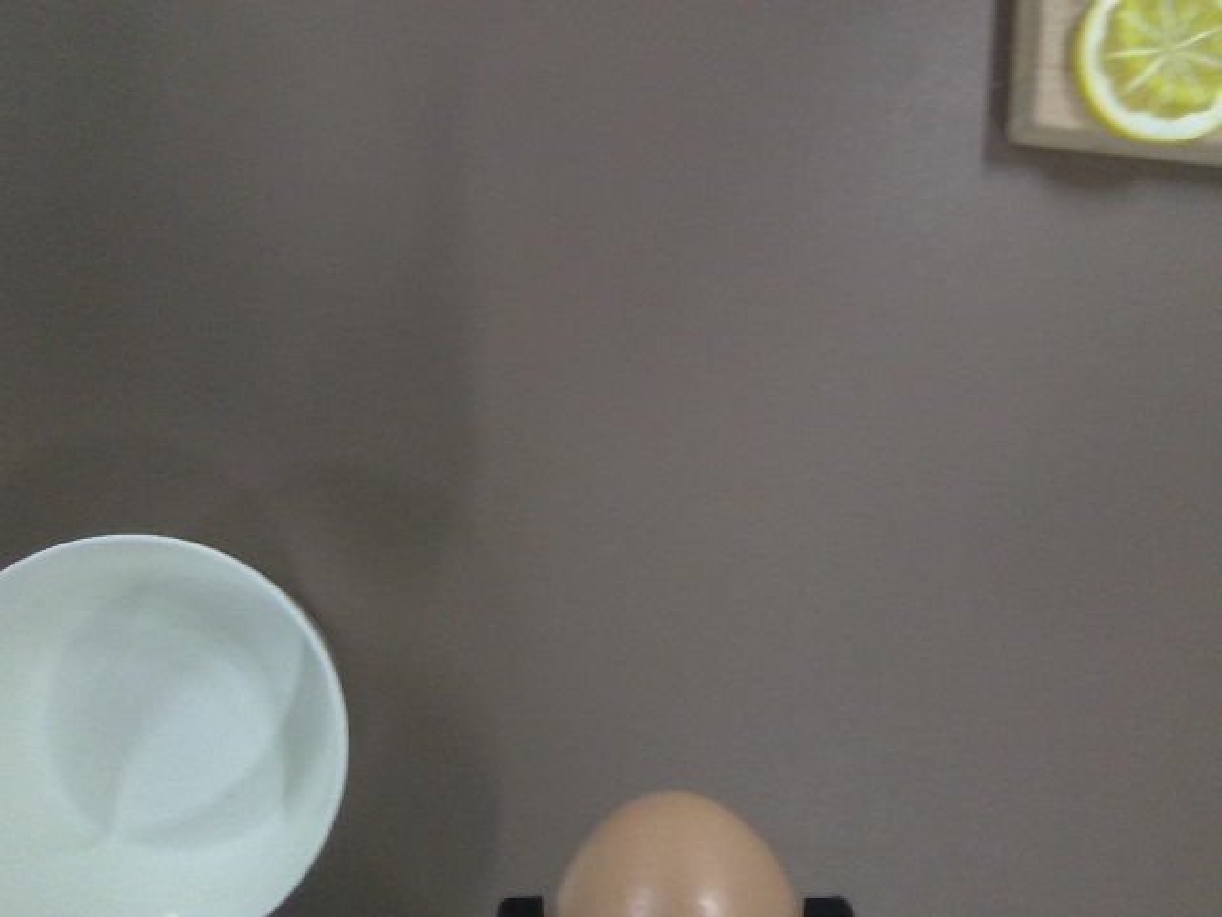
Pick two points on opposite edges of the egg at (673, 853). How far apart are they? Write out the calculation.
Real size ≈ 3.5 cm
Endpoints: (575, 853), (772, 853)
Size in pixels = 772 − 575 = 197 px
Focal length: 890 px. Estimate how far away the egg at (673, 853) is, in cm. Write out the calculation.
Distance from the camera = focal length × real size / size in pixels = 890 × 3.5 / 197 = 15.8 cm
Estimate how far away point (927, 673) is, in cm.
30.6
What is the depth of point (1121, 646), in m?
0.31
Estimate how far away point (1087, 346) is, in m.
0.31
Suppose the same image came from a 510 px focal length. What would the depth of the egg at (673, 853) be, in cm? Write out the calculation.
Distance from the camera = focal length × real size / size in pixels = 510 × 3.5 / 197 = 9.1 cm
